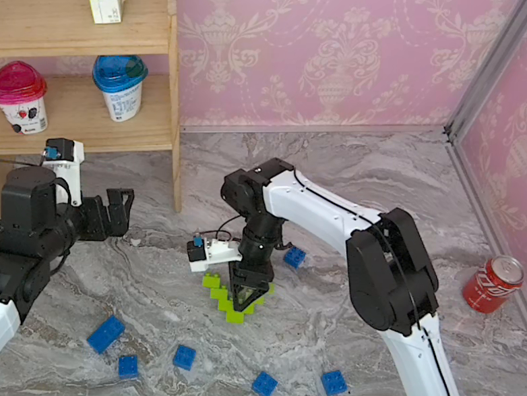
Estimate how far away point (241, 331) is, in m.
0.909
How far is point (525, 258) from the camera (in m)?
1.026
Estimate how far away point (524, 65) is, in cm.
102.7
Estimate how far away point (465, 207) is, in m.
1.088
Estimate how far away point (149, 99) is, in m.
0.974
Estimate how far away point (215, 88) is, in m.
1.167
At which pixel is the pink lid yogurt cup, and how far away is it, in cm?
(19, 87), 84.7 cm
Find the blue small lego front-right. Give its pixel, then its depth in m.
(335, 384), 0.835 m
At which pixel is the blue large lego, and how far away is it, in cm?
(111, 328), 90.0 cm
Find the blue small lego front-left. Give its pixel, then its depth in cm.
(127, 365), 85.5 cm
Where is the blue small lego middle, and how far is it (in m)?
(184, 357), 0.863 m
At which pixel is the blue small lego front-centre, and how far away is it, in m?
(264, 384), 0.834 m
